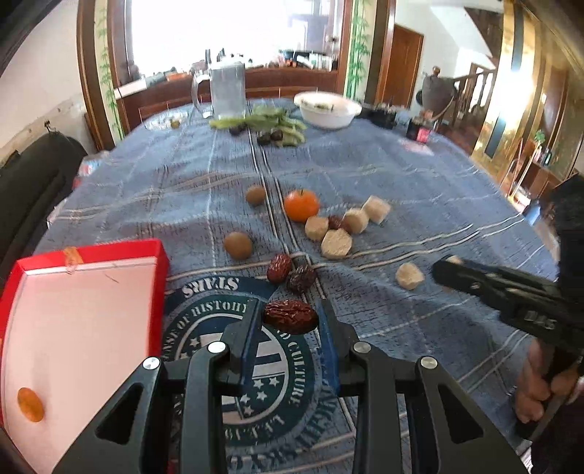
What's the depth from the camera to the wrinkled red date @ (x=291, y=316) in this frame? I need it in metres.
0.114 m.
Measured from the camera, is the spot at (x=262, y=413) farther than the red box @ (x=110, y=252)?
No
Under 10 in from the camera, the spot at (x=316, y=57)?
No
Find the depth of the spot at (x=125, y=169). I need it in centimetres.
The spot at (x=125, y=169) sits about 31.0 cm away.
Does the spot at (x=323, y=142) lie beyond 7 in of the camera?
Yes
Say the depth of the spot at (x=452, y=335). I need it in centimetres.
Close to 14.9 cm.
